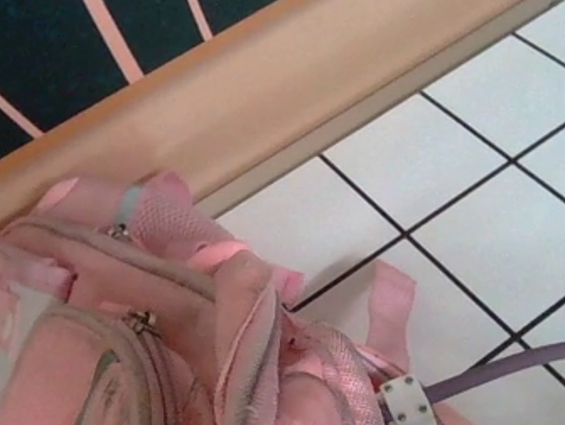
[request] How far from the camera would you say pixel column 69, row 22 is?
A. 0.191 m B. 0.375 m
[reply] B
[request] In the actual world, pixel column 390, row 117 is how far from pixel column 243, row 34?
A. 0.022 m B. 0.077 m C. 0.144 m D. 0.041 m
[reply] C
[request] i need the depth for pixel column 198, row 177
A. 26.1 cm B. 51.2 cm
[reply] B
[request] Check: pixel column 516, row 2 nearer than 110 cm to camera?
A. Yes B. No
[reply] A
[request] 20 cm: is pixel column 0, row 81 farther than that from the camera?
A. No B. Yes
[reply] B
